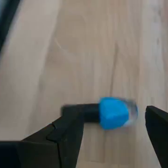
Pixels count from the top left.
the dark cap at (91, 112) lateral offset from jaws (inches): 0.6 left
